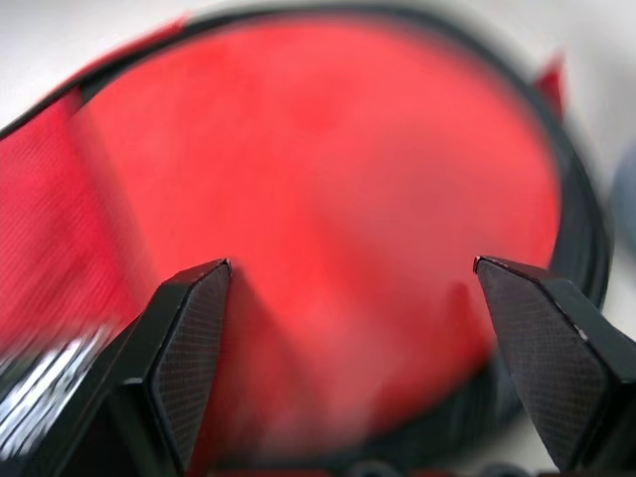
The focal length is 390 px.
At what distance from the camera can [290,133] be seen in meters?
0.130

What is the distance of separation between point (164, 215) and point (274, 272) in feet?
0.121

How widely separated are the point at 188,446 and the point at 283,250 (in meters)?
0.055

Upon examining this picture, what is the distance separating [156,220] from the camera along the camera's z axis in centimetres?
11.2

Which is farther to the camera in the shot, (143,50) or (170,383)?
(143,50)

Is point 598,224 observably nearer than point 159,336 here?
No

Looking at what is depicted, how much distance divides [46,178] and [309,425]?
0.350 feet

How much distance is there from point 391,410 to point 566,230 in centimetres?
8.9

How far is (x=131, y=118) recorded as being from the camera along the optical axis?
0.434 feet

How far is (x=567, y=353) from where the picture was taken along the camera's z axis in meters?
0.067

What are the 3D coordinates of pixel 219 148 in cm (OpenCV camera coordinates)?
(-3.0, -2.9, 12.5)

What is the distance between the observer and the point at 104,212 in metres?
0.112

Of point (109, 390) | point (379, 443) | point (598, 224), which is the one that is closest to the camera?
point (109, 390)

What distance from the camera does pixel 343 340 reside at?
0.100 meters

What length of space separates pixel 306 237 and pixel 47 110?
10.7cm

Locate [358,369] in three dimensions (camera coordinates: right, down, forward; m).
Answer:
(0.011, 0.033, 0.098)

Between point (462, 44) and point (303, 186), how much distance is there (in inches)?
4.35

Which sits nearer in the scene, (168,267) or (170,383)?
(170,383)

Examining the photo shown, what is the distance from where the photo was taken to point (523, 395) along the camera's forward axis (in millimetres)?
80

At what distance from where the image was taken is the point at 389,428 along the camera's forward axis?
0.092 m

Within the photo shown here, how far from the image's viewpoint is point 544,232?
119 mm

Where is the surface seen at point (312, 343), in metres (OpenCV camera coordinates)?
(0.000, 0.027, 0.100)

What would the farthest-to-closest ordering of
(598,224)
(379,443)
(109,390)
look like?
1. (598,224)
2. (379,443)
3. (109,390)
